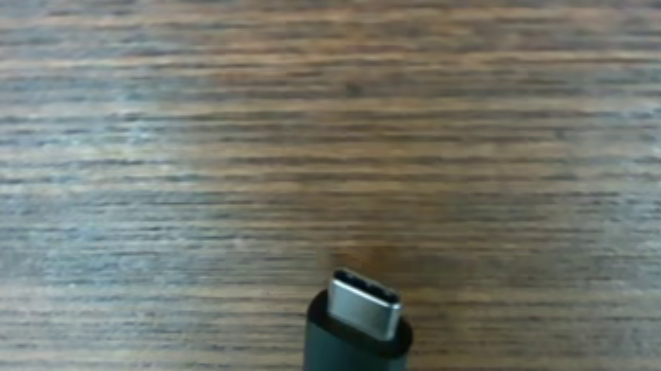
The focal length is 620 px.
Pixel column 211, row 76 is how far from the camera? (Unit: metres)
Estimated at 0.058 metres.
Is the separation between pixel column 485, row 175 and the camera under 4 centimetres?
No
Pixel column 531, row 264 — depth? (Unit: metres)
It's about 0.070 metres away.
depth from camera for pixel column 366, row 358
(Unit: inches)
I'd say 2.9 inches.
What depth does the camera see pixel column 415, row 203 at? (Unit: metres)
It's roughly 0.066 metres from the lens.
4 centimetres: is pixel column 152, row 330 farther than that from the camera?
Yes
